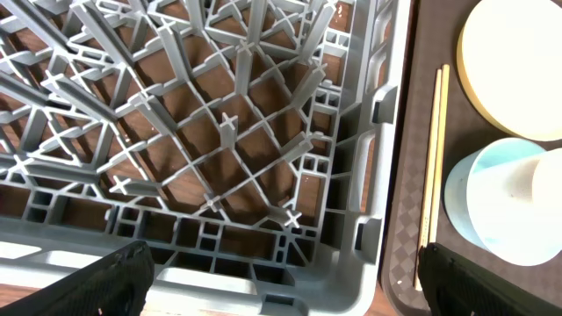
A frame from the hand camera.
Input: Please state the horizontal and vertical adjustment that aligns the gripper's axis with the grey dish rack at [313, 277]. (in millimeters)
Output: right: 25; down: 113
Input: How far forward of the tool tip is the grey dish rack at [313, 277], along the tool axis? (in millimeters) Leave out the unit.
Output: 91
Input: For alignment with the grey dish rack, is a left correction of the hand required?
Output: No.
